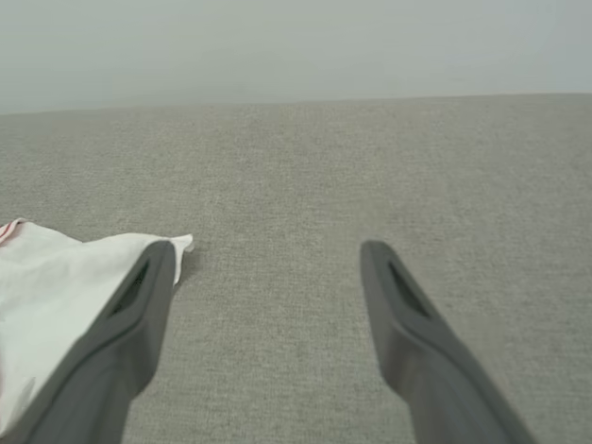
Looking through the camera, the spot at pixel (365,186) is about 32.5 cm away.
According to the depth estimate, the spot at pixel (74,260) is 25.2 cm from the camera.
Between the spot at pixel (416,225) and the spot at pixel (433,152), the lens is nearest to the spot at pixel (416,225).
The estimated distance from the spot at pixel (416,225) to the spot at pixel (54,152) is 30.5 cm.
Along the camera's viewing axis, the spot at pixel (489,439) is 6.5 cm out.
